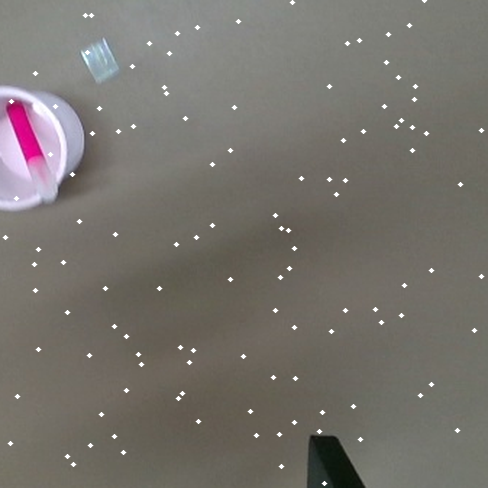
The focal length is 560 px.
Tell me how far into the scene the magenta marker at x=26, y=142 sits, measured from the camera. 0.43 m
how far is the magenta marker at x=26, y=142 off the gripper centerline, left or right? left by 0.11 m
